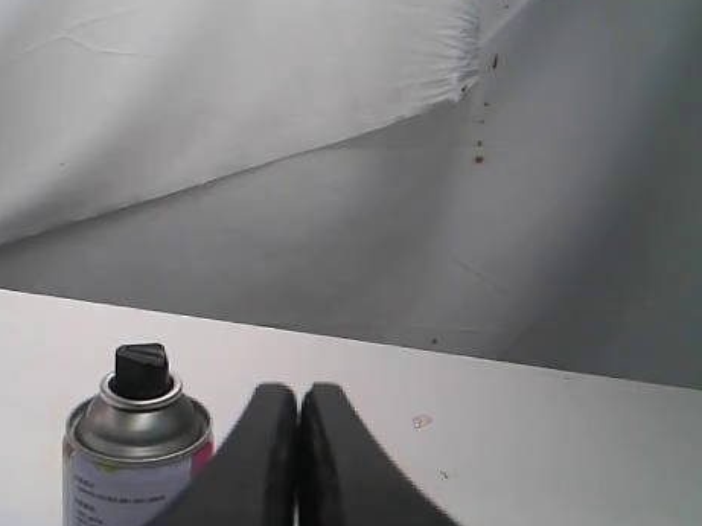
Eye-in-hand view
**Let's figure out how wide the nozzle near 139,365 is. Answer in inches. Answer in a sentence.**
The real width of the nozzle near 139,365 is roughly 0.8 inches.

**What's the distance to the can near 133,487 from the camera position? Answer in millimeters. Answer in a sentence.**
The can near 133,487 lies at roughly 282 millimeters from the camera.

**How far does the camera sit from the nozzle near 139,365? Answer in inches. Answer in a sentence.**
In this image, the depth of the nozzle near 139,365 is roughly 11.3 inches.

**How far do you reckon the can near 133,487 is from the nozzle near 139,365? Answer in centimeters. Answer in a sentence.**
The direct distance between the can near 133,487 and the nozzle near 139,365 works out to 4.5 centimeters.

